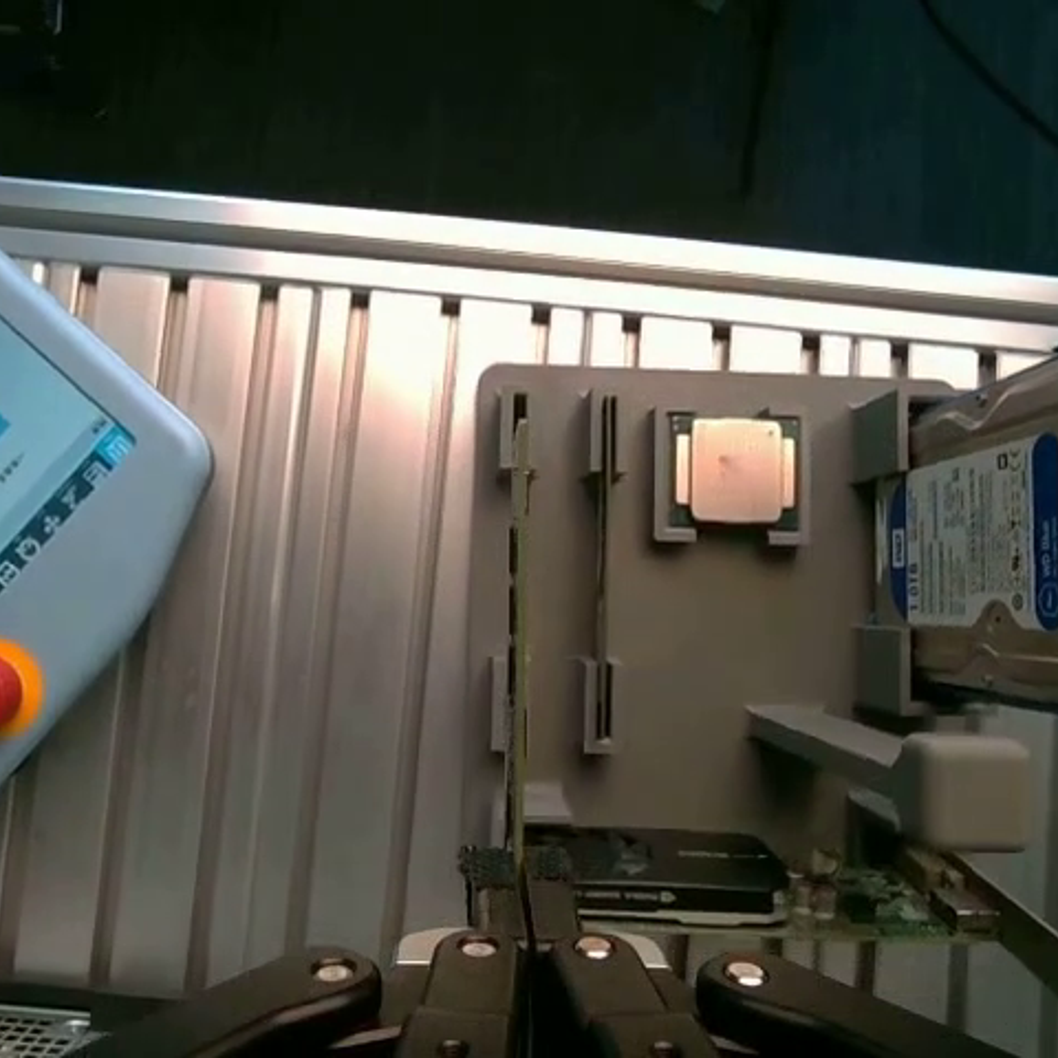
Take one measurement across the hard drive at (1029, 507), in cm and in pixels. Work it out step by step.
Real size ≈ 10.3 cm
Endpoints: (1026, 704), (1032, 369)
Size in pixels = √((1032 − 1026)² + (704 − 369)²) = 335 px
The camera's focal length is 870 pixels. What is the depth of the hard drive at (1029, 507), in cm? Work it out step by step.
Depth = focal length × real size ÷ size in pixels = 870 × 10.3 ÷ 335 = 26.7 cm
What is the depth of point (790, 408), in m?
0.360
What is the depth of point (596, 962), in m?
0.105
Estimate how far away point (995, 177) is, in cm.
131.8
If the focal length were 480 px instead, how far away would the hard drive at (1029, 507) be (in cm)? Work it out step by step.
Depth = focal length × real size ÷ size in pixels = 480 × 10.3 ÷ 335 = 14.8 cm
